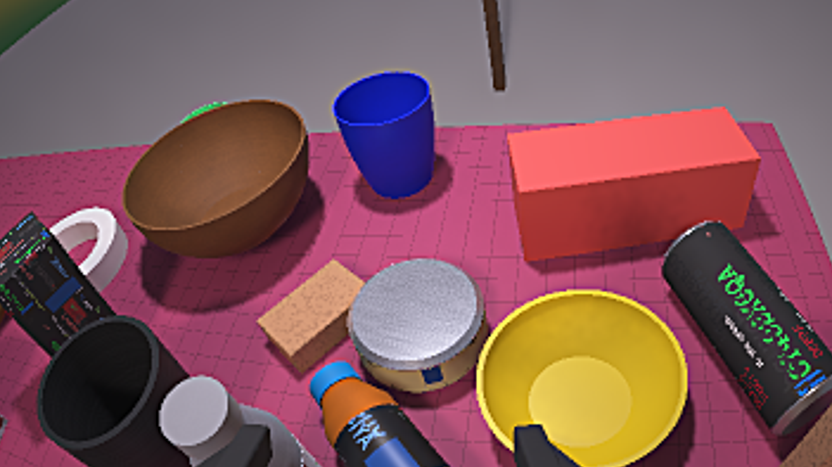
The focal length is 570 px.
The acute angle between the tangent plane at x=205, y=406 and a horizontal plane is 0 degrees.
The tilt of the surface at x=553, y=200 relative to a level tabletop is 89 degrees.
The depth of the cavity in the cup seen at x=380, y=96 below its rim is 7.4 centimeters.
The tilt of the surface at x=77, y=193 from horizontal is 0 degrees.
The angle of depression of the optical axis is 44 degrees.
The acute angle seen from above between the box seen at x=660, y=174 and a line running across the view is 0 degrees.
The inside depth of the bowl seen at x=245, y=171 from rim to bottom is 6.8 centimeters.
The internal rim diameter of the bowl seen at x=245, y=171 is 15.9 centimeters.
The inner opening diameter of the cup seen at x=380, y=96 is 7.4 centimeters.
